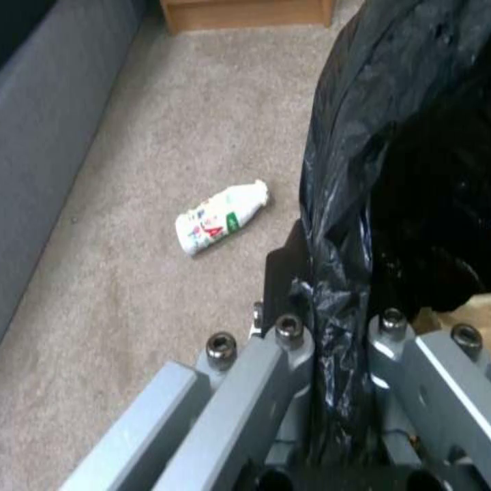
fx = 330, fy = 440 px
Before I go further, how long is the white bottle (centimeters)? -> 14.5 cm.
